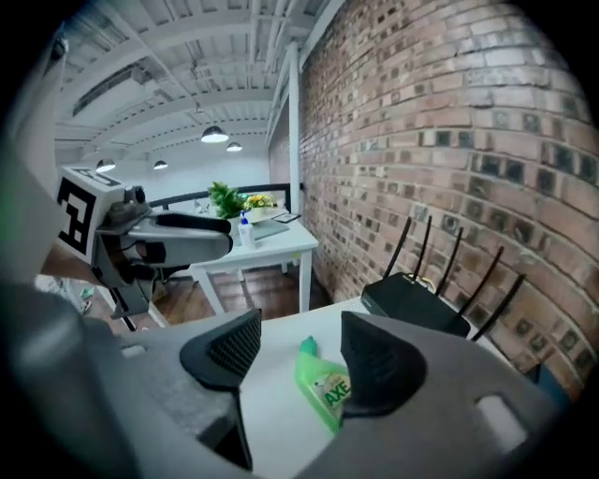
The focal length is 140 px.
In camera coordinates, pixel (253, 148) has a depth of 442 cm.
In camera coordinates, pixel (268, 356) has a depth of 22 cm.
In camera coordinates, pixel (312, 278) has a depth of 151 cm.
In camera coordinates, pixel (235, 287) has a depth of 144 cm.
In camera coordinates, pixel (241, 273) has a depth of 150 cm.
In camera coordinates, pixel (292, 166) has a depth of 121 cm.
